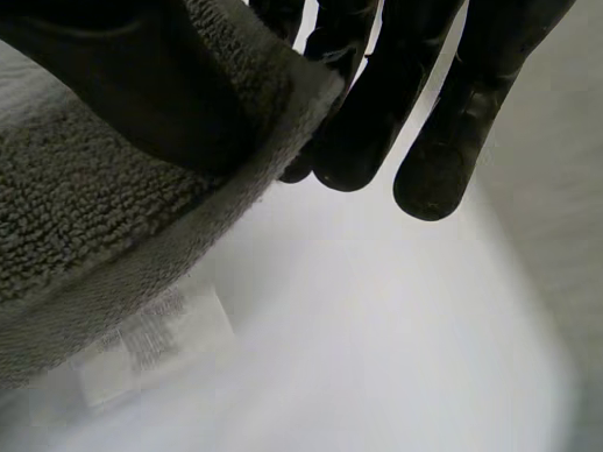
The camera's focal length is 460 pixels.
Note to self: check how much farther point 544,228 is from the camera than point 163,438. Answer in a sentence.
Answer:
Point 544,228 is more remote from the camera than point 163,438 by 26.0 centimetres.
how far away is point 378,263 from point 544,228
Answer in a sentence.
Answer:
The straight-line distance between point 544,228 and point 378,263 is 23.1 centimetres.
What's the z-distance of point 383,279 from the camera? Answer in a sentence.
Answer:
The z-distance from the camera to point 383,279 is 47.4 centimetres.
